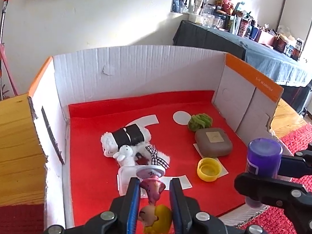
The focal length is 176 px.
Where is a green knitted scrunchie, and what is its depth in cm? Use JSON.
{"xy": [200, 122], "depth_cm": 25.0}
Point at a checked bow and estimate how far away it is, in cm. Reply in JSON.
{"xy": [158, 158], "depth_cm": 20.5}
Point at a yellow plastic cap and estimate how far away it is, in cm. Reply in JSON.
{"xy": [209, 169], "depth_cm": 21.4}
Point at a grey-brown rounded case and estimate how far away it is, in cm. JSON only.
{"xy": [213, 142], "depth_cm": 22.9}
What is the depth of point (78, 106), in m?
0.24
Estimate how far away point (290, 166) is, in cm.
11.2
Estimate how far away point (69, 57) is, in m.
0.20
